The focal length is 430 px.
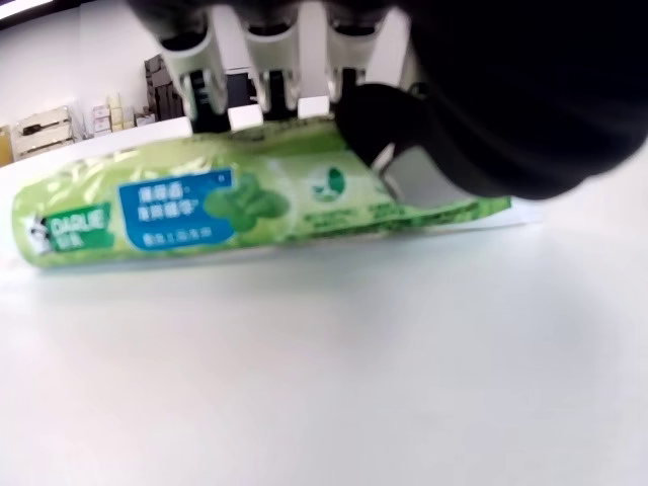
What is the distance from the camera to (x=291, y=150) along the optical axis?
126mm

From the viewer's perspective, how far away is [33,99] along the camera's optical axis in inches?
177.79

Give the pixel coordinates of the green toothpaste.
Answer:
(201, 209)

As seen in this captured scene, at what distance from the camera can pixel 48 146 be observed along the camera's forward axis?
15.864 feet

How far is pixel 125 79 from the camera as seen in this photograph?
5.380 metres

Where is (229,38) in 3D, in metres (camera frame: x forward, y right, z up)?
(5.770, -1.413, 3.154)

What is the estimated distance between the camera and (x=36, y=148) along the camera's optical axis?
15.524ft

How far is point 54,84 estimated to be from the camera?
4667mm

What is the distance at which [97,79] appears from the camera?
16.741 ft

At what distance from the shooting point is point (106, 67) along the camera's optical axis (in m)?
5.139

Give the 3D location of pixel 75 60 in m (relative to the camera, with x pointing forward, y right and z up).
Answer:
(4.768, -3.571, 2.681)
